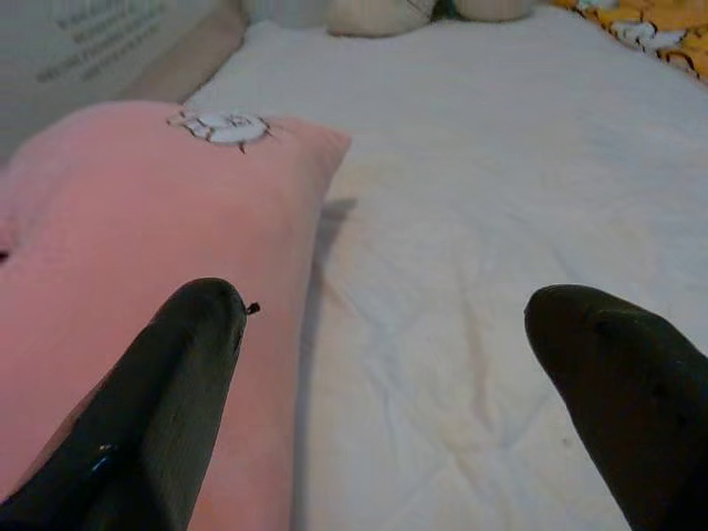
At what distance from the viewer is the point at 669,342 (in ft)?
0.230

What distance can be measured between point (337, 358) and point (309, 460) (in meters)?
0.076

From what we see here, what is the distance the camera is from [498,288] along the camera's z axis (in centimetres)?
37.3

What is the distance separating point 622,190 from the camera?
0.468 metres

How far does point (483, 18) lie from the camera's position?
1025mm

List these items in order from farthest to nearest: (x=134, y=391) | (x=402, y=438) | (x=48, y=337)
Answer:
(x=402, y=438), (x=48, y=337), (x=134, y=391)

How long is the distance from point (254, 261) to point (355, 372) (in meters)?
0.110

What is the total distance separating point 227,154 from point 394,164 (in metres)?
0.266

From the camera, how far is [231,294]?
9.9 cm

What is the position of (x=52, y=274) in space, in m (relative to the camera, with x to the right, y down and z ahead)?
(-0.162, 0.006, 0.241)

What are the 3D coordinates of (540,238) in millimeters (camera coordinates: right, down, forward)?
(174, -24, 420)

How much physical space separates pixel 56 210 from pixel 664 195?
530 mm

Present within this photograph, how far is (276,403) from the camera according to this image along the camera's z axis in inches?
9.38

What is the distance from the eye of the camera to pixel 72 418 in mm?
62

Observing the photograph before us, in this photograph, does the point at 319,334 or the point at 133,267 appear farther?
the point at 319,334

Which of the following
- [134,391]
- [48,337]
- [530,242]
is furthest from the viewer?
[530,242]

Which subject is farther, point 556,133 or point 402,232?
point 556,133

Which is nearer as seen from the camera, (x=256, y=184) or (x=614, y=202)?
(x=256, y=184)

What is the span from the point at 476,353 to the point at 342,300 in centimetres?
11.6

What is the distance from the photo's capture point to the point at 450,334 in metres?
0.341

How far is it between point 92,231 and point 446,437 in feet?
0.805

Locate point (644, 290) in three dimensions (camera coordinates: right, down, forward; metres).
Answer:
(0.232, 0.021, 0.359)

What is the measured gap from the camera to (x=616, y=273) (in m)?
0.376
